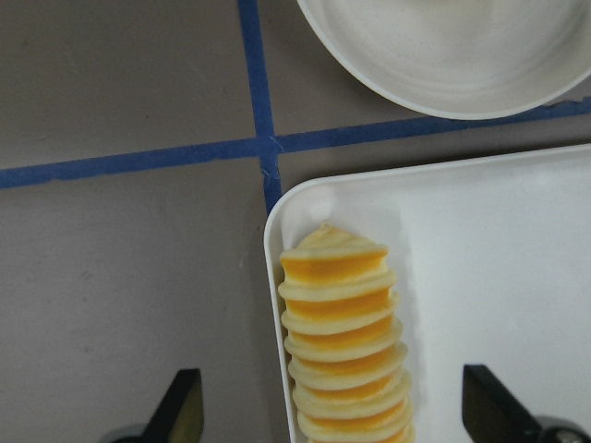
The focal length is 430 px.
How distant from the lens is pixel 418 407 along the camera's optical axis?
0.925ft

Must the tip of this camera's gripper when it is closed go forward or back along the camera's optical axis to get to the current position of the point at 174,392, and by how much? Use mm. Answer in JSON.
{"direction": "back", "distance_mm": 33}

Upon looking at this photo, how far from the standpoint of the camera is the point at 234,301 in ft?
0.841

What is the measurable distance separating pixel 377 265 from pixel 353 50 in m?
0.110

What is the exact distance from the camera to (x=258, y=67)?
0.230 metres

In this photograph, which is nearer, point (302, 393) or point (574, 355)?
point (302, 393)

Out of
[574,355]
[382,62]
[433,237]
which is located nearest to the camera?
[382,62]

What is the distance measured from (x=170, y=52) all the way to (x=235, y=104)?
42 millimetres

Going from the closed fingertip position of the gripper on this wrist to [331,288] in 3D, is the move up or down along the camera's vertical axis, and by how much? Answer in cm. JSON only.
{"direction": "up", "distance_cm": 2.4}

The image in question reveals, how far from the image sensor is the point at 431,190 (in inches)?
9.90

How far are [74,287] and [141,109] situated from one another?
10.8 centimetres

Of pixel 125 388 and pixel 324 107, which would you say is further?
pixel 125 388

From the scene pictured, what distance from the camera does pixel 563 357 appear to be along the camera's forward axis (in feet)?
0.933

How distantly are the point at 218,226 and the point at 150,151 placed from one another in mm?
55

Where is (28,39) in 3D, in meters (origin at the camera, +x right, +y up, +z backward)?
(-0.137, 0.093, -0.216)

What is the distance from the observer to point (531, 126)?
0.251 metres

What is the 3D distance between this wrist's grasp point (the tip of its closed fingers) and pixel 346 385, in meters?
0.071

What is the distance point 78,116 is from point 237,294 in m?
0.131

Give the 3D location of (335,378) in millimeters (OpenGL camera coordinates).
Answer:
(20, -82, -225)

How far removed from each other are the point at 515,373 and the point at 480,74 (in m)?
0.193

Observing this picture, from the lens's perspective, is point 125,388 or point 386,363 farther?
point 125,388

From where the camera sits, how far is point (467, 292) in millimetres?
268

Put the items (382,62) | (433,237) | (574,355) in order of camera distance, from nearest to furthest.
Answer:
(382,62), (433,237), (574,355)

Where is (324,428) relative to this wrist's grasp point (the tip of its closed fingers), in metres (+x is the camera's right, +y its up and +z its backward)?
(0.003, -0.056, -0.076)

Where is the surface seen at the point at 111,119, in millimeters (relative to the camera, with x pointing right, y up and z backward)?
(-99, 54, -228)

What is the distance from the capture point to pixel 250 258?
25.2 cm

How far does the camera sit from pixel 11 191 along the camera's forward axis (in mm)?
231
